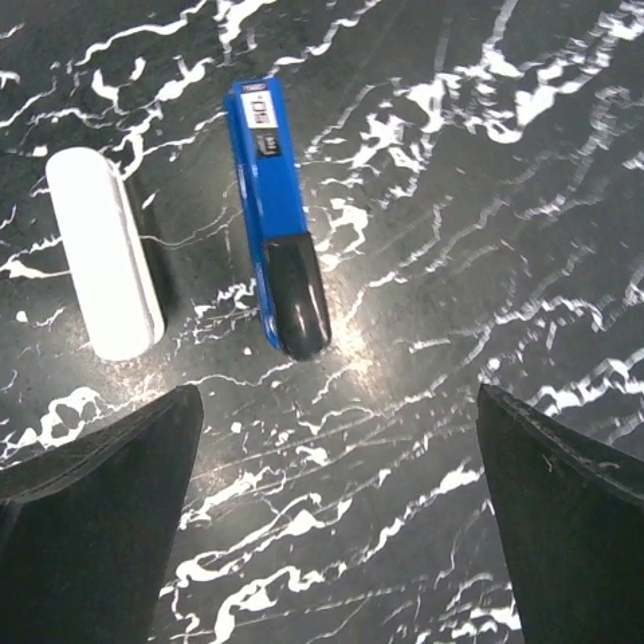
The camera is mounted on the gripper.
Q: how far do I still have to push forward to be even with the blue stapler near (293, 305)
(1) 135 mm
(2) 95 mm
A: (2) 95 mm
Q: How far is the blue stapler laterally from where the fingertips are?
(1) 23 mm to the left
(2) 23 mm to the right
A: (1) 23 mm to the left
